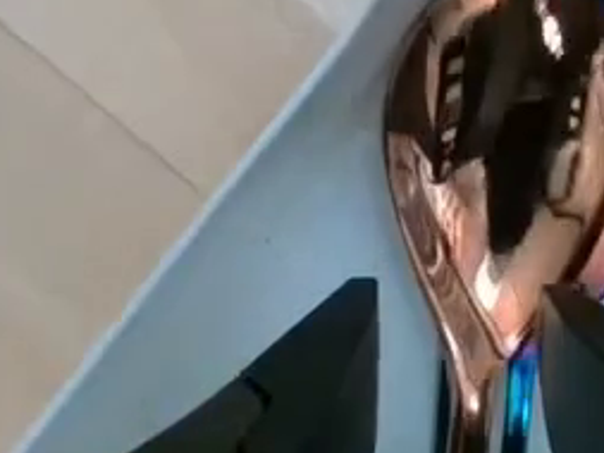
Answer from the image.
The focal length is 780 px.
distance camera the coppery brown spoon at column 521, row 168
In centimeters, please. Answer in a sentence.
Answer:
From the viewpoint of this photo, the coppery brown spoon at column 521, row 168 is 13.6 centimetres away.
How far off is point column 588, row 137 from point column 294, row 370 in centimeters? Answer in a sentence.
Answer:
The real-world distance between point column 294, row 370 and point column 588, row 137 is approximately 8.2 centimetres.
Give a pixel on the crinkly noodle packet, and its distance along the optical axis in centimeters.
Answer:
There isn't a crinkly noodle packet in this view.
